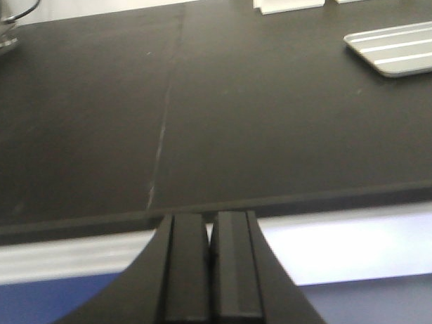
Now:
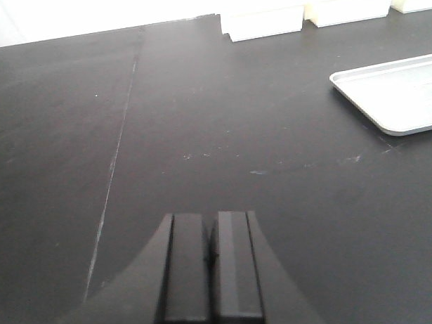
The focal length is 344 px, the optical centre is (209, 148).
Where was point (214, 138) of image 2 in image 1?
[246, 80]
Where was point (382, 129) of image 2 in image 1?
[380, 72]
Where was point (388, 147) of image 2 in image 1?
[383, 84]
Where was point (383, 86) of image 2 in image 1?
[388, 45]
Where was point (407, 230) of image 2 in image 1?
[387, 132]
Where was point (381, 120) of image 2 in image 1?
[380, 66]
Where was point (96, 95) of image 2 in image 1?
[149, 53]
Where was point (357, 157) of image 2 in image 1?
[359, 91]
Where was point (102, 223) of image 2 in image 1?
[163, 129]
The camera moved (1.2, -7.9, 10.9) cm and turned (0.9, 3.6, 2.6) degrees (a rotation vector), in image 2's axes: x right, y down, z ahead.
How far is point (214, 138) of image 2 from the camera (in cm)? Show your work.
In image 1: (246, 80)
Lens distortion: small
Corrected for the turn = (246, 80) rotated by (-0.9, -3.6, -2.6) degrees = (221, 85)
Disparity in y = 85 − 138 = -53 px
Pixels from centre = 85 − 148 = -63 px
Depth = (focal length × move down − pixels from centre × move ahead) ÷ disparity = (344 × (-7.9) − (-63) × 10.9) ÷ (-53) = (-2717.6 − (-686.7)) ÷ (-53) = -2030.9 ÷ (-53) = 38.3 cm
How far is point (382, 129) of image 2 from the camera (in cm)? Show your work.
In image 1: (380, 72)
Lens distortion: small
Corrected for the turn = (380, 72) rotated by (-0.9, -3.6, -2.6) degrees = (350, 73)
Disparity in y = 73 − 129 = -56 px
Pixels from centre = 73 − 148 = -75 px
Depth = (focal length × move down − pixels from centre × move ahead) ÷ disparity = (344 × (-7.9) − (-75) × 10.9) ÷ (-56) = (-2717.6 − (-817.5)) ÷ (-56) = -1900.1 ÷ (-56) = 33.9 cm
